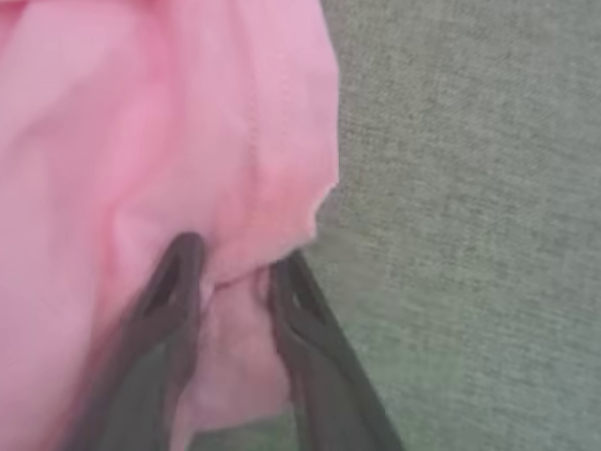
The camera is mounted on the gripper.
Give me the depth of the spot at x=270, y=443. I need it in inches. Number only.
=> 3.5
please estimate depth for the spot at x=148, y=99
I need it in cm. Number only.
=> 9.3
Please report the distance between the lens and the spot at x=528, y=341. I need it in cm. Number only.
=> 10.5
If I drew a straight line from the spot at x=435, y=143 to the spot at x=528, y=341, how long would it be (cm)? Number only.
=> 4.4
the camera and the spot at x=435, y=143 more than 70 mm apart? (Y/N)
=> Y
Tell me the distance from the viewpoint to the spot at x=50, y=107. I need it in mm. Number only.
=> 84
